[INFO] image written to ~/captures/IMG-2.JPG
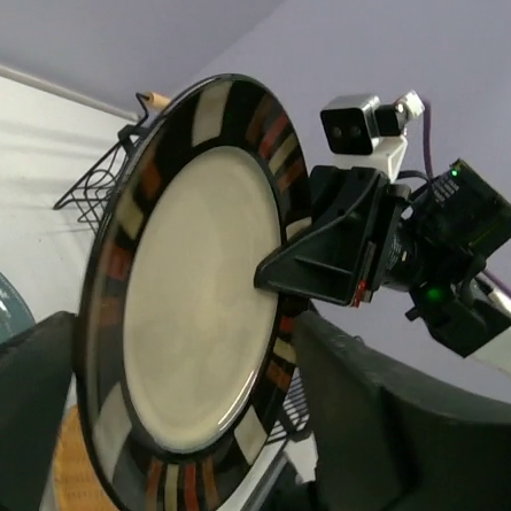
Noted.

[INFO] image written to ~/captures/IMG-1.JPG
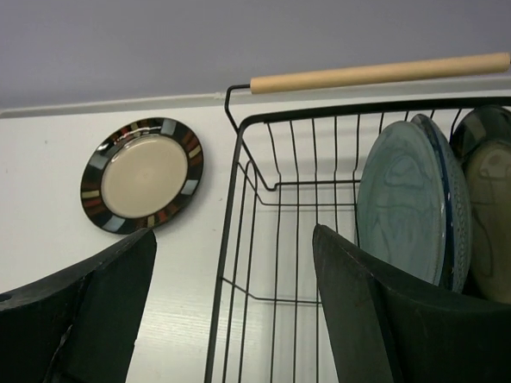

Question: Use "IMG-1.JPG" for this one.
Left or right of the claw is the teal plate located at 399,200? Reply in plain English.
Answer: It's right for the teal plate located at 399,200.

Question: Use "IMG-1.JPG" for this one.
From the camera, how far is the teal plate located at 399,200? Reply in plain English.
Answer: I'd estimate 35 cm.

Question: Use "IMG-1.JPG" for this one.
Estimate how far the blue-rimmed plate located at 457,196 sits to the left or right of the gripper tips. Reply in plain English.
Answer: Roughly 16 cm to the right.

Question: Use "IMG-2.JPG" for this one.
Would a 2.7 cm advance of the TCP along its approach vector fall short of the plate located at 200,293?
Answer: Yes

